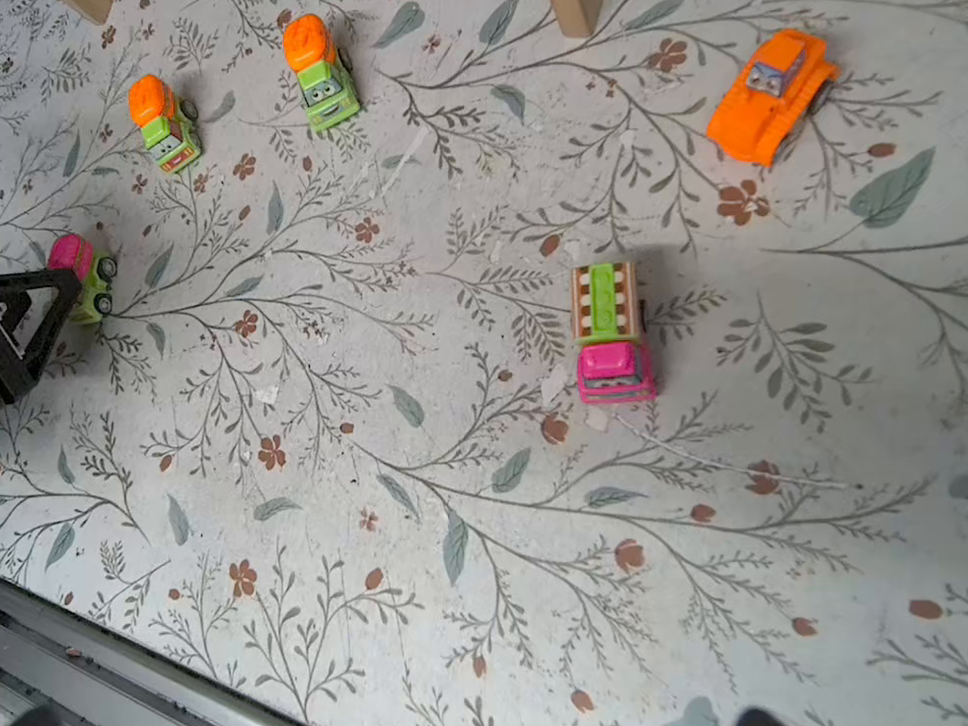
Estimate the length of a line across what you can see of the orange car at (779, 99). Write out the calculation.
True size ≈ 2.9 cm
Endpoints: (742, 72), (804, 118)
Apparent size = √((804 − 742)² + (118 − 72)²) = 77 px
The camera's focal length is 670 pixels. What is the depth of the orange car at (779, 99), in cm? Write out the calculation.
Distance from the camera = focal length × true size / apparent size = 670 × 2.9 / 77 = 25.2 cm
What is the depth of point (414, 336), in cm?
33.3
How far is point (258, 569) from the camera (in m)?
0.35
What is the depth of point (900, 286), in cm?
24.2
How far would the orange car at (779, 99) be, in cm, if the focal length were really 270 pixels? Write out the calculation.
Distance from the camera = focal length × true size / apparent size = 270 × 2.9 / 77 = 10.2 cm
